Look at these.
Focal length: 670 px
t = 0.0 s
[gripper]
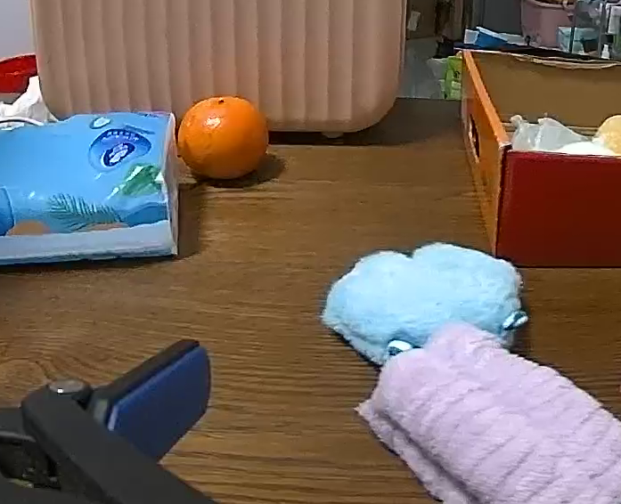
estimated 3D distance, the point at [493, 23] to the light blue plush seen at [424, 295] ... 116.0 inches
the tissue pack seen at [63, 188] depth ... 13.7 inches
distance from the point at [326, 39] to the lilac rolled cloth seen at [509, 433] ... 14.1 inches
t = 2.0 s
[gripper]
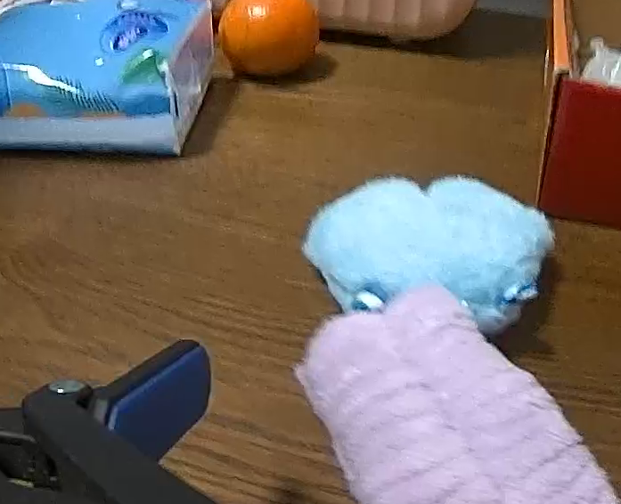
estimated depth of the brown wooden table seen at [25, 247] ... 11.1 inches
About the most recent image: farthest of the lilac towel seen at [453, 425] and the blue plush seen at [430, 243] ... the blue plush
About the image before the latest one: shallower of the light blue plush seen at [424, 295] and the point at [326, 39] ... the light blue plush seen at [424, 295]
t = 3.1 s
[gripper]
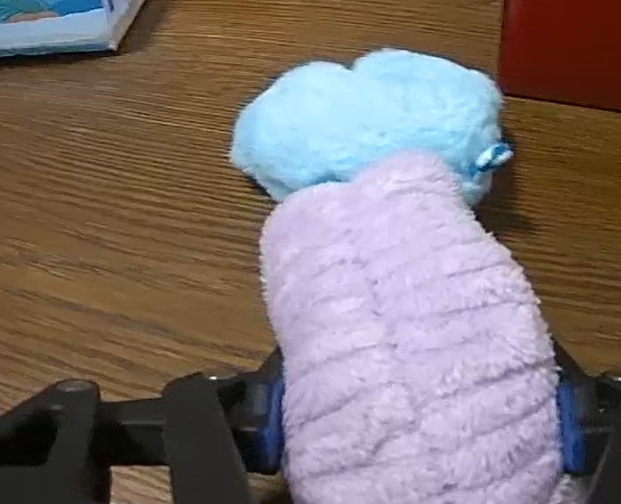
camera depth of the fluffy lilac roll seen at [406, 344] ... 4.4 inches
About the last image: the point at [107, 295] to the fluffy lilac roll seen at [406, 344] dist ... 4.6 inches
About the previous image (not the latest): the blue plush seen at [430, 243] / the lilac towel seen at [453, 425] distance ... 3.3 inches
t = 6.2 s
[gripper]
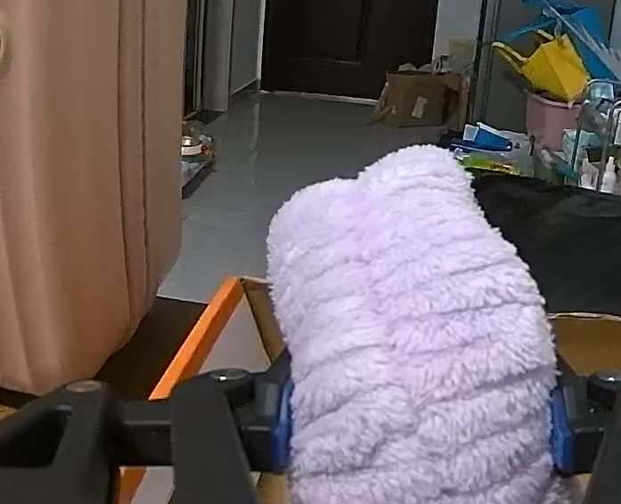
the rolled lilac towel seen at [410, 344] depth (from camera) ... 4.3 inches
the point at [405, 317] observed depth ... 4.4 inches
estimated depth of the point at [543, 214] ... 39.5 inches
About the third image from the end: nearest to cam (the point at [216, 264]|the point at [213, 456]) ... the point at [213, 456]
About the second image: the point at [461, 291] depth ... 8.3 inches
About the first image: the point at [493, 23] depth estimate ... 114.1 inches
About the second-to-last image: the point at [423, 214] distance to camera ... 5.1 inches
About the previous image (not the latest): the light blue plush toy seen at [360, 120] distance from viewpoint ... 7.5 inches
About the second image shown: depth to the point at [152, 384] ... 4.7 inches
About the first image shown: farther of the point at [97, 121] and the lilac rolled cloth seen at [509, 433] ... the point at [97, 121]
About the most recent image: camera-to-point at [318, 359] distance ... 4.5 inches
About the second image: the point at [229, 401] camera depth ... 8.5 inches
